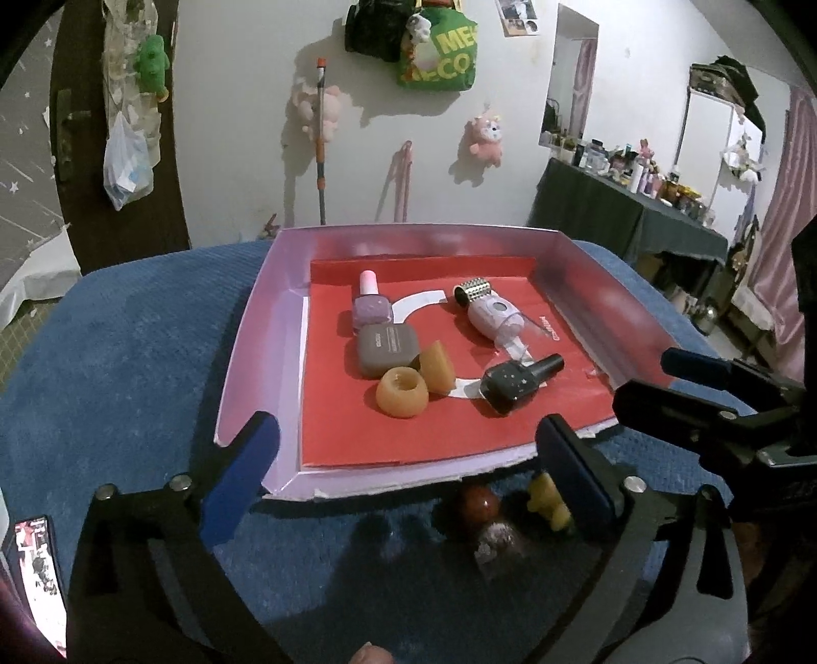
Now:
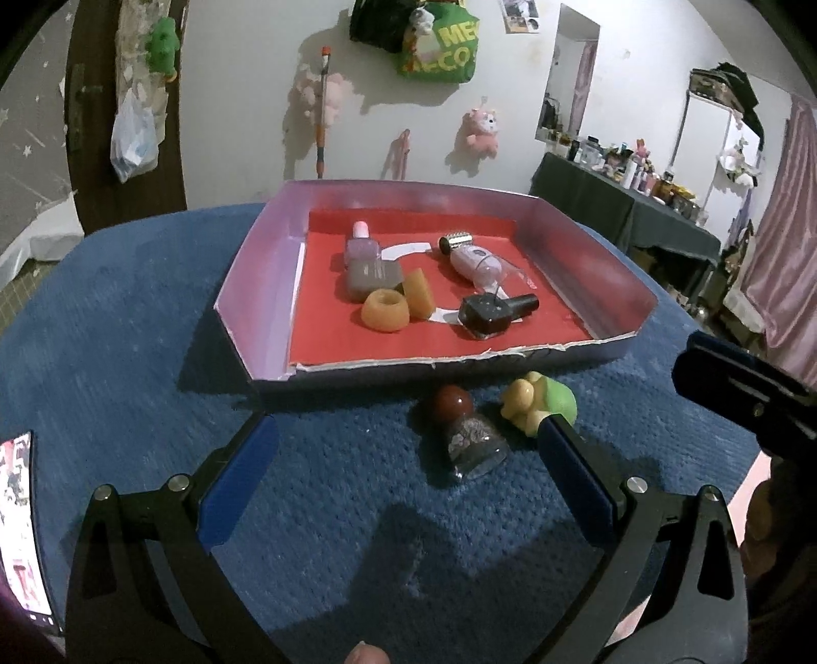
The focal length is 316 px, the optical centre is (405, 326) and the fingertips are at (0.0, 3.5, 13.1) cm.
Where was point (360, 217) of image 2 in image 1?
[367, 265]
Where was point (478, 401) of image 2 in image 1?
[503, 491]
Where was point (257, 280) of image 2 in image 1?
[260, 357]
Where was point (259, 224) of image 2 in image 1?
[258, 287]
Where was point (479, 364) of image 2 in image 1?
[507, 469]
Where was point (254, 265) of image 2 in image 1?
[255, 339]
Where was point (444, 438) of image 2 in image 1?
[470, 545]
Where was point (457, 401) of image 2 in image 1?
[483, 504]
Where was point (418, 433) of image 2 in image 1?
[443, 533]
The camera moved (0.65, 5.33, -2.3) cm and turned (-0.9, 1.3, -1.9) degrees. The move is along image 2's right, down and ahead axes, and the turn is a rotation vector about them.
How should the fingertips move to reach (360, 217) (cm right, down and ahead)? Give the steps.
In image 1: (367, 265)
Lens distortion: too large to triangulate
Depth ≈ 33.2 cm
Right of the camera ≈ -5.0 cm
Down from the camera ≈ -12.1 cm
From the fingertips = (right, down, depth) - fingertips = (-5.0, -12.1, 33.2) - (0.0, 3.5, 13.1) = (-5.0, -15.6, 20.1) cm
Between the fingers? no
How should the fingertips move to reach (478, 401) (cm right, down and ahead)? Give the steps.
In image 1: (503, 491)
Lens distortion: too large to triangulate
Depth ≈ 19.4 cm
Right of the camera ≈ 4.6 cm
Down from the camera ≈ 4.8 cm
From the fingertips = (right, down, depth) - fingertips = (4.6, 4.8, 19.4) - (0.0, 3.5, 13.1) = (4.6, 1.3, 6.3) cm
Between the fingers? no
